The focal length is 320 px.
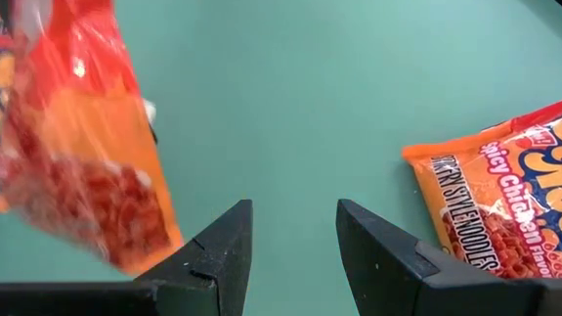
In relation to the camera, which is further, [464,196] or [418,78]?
[418,78]

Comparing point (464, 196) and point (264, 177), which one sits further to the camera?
point (264, 177)

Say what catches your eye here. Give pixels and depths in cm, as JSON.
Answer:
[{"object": "orange-red packet", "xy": [508, 193], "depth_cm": 17.8}]

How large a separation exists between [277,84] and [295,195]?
0.299 feet

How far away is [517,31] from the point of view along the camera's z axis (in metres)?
0.249

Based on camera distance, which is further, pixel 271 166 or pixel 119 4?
pixel 119 4

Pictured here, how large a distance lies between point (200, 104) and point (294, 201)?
11.0cm

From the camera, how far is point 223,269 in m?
0.062

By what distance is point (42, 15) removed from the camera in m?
0.110

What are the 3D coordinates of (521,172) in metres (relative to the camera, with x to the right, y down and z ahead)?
(0.134, 0.008, 0.179)

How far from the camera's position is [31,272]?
0.739ft

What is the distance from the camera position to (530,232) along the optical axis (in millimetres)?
169

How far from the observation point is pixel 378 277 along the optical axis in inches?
3.01

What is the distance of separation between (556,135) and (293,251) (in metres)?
0.166

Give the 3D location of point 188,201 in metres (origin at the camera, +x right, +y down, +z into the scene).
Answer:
(-0.068, 0.032, 0.232)

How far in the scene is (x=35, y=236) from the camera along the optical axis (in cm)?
23.4

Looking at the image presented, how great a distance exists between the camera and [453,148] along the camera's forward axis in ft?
0.670

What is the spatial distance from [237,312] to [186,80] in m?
0.226
